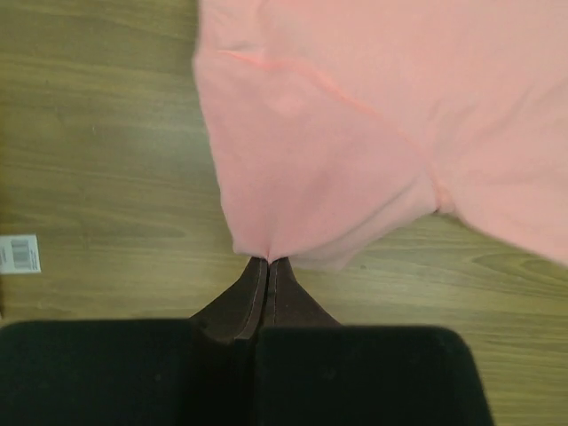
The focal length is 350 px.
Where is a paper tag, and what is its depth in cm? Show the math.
Location: (19, 248)
Edge pixels: (20, 235), (20, 273)
Span in the image = 273 - 235 = 38 px
Physical span ~ 3.1 cm
Depth = focal length * physical span / span in the image = 350 * 3.1 / 38 = 28.6 cm
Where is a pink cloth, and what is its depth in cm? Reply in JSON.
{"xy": [361, 117], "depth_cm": 25.6}
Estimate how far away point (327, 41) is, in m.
0.252
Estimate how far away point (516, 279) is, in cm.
30.6
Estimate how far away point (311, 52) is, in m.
0.249
